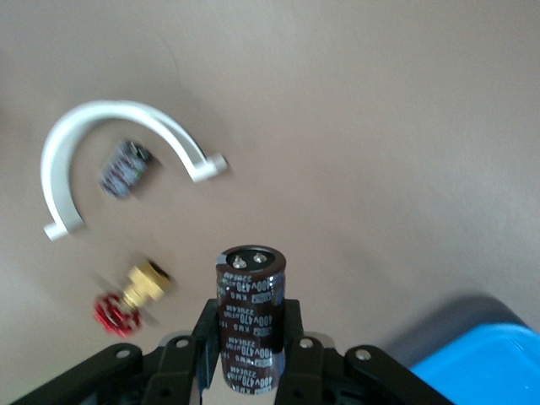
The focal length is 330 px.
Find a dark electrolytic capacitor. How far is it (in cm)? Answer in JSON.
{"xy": [250, 320], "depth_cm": 13.3}
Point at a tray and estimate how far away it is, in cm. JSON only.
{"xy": [485, 363], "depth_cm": 31.6}
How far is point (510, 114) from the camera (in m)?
0.25
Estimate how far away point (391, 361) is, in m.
0.11
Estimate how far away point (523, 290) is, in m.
0.29
